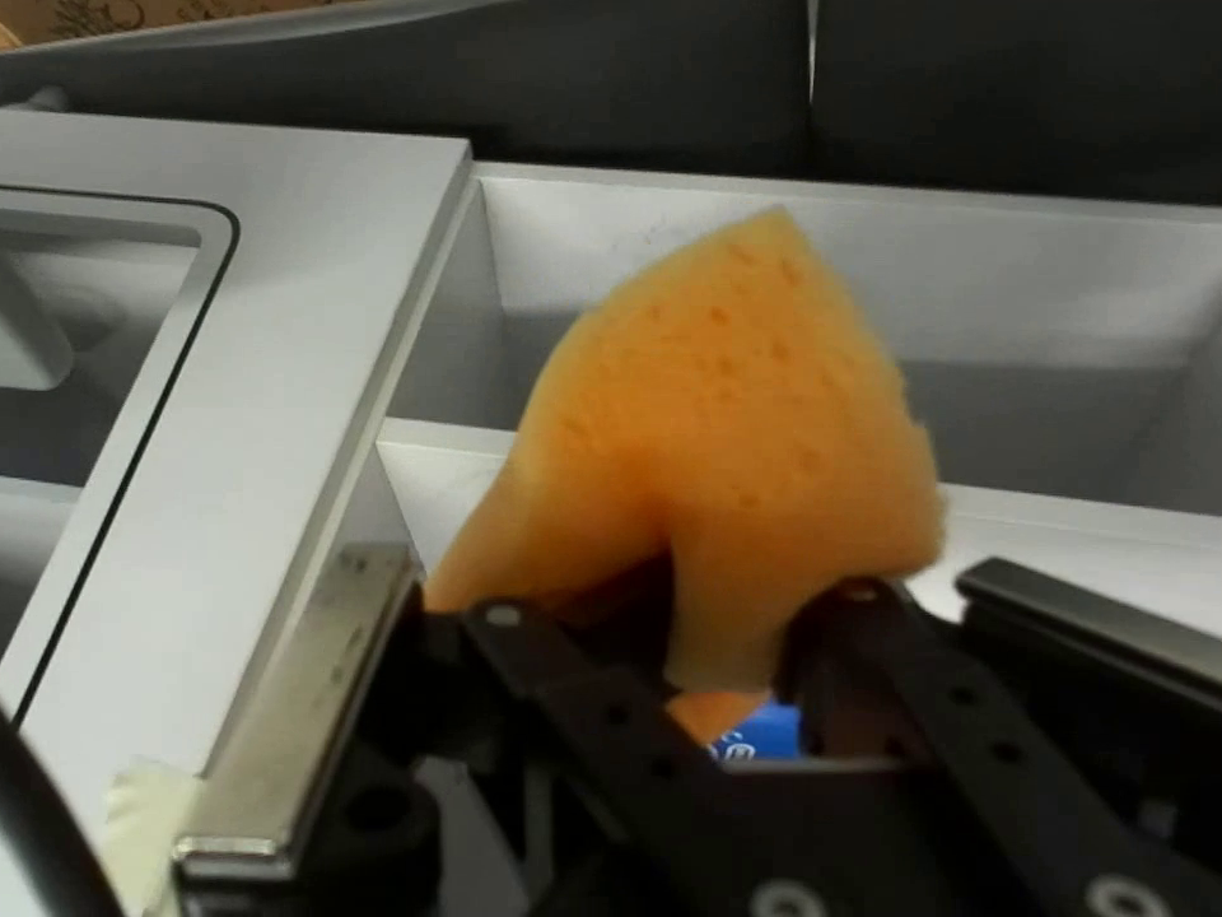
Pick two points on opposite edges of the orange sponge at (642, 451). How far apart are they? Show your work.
True span ~ 5.3 cm
Endpoints: (554, 348), (792, 626)
Span in the image = sqrt((792 - 554)**2 + (626 - 348)**2) = 366 px
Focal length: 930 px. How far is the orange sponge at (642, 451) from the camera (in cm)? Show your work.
Distance = focal length * true span / span in the image = 930 * 5.3 / 366 = 13.5 cm
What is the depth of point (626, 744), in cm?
9.6
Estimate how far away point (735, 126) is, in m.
0.345
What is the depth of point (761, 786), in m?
0.084
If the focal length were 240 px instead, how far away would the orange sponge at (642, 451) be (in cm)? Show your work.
Distance = focal length * true span / span in the image = 240 * 5.3 / 366 = 3.5 cm
